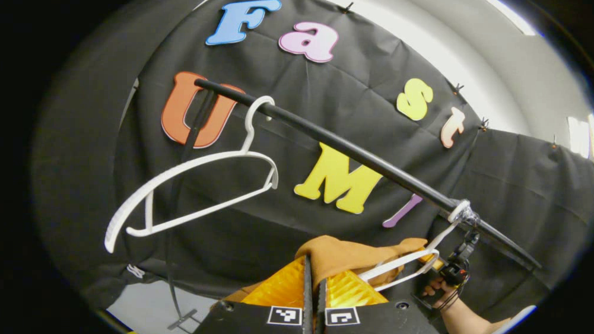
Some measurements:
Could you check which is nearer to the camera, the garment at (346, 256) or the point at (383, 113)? the garment at (346, 256)
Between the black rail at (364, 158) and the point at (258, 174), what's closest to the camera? the black rail at (364, 158)
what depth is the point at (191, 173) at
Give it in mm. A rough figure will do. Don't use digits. six hundred thirty-eight millimetres
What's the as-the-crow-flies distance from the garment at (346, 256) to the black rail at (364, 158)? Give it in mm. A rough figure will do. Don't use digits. one hundred nine millimetres
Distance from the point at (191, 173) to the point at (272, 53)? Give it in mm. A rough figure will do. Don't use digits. five hundred seventy millimetres
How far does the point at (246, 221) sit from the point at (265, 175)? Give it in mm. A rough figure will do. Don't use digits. two hundred thirty-eight millimetres
